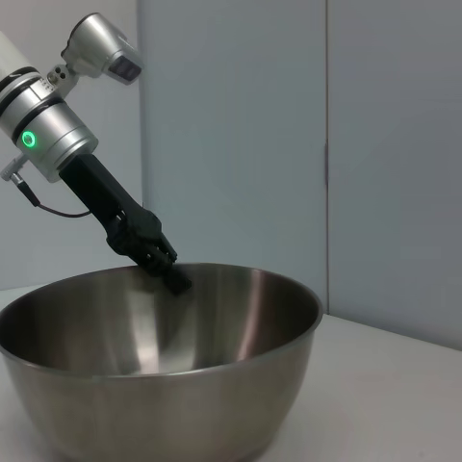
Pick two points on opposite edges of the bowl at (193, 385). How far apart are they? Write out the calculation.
Physical size ≈ 16.5 cm
Opposite edges: (5, 362), (307, 362)
Apparent size = 307 − 5 = 302 px
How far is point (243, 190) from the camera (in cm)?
73.7
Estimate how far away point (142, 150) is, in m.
0.968
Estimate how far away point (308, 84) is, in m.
0.625
